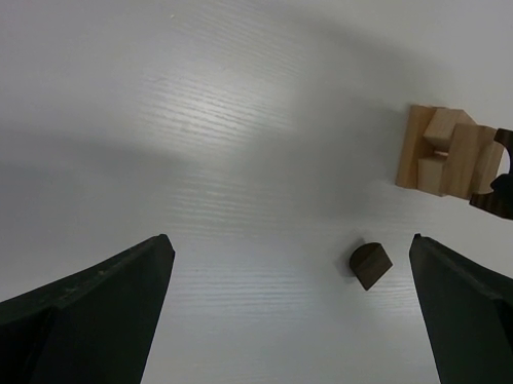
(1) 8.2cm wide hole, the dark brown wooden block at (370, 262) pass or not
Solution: Yes
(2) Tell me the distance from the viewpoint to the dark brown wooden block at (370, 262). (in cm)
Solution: Maybe 35.6cm.
